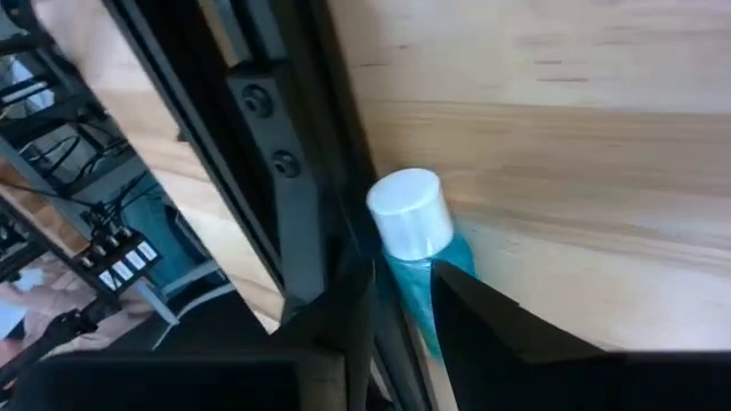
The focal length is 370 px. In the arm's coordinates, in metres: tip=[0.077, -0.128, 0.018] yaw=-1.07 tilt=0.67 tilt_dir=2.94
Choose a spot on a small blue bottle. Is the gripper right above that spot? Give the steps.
Small blue bottle: at (407, 204)
Going straight down, the gripper lands at: (412, 254)
Gap right in the image ≈ -0.005 m
Gap up in the image ≈ 0.014 m
Image right, in the arm's axes = (cos(yaw), sin(yaw)) = (cos(-1.07), sin(-1.07)) = (0.480, -0.877)
Image up, in the arm's axes = (-sin(yaw), cos(yaw)) = (0.877, 0.480)
Move = gap right × image right + gap up × image up = -0.005 × (0.480, -0.877) + 0.014 × (0.877, 0.480) = (0.010, 0.011) m
New position = tip + move = (0.077, -0.128) + (0.010, 0.011) = (0.087, -0.117) m
Length of the move = √(0.010² + 0.011²) = 0.015 m
Lined up (within 0.02 m)? 0.015 < 0.02, so yes
